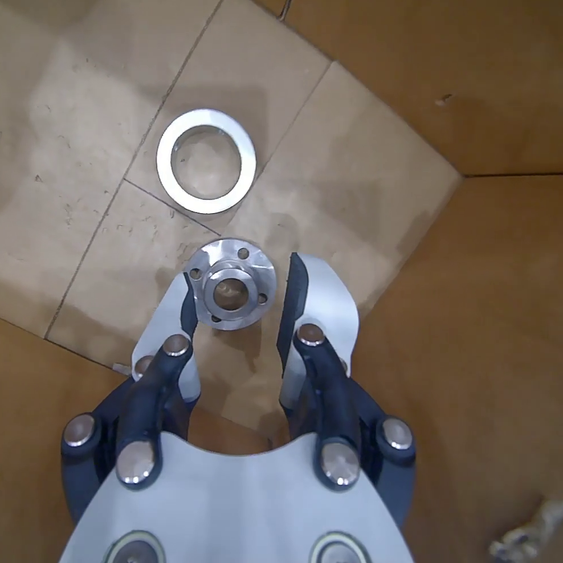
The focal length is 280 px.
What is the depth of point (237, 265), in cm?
15.7
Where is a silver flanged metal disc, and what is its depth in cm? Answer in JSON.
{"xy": [231, 273], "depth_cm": 15.4}
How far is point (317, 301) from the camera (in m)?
0.092
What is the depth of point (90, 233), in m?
0.159
